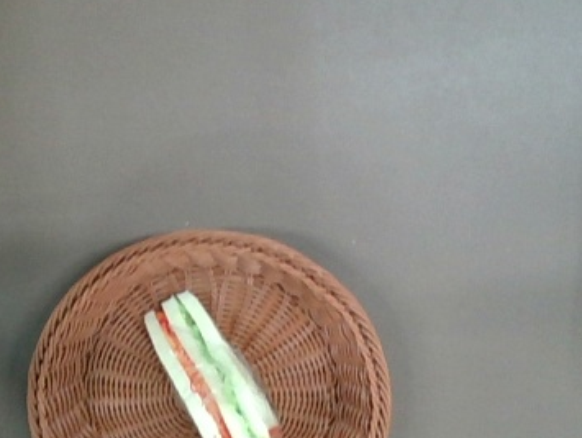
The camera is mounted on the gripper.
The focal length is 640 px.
Where in the image do you see a sandwich, and how far from the camera (in inches)? Not visible? Then just say "None".
(x=212, y=383), 18.2in
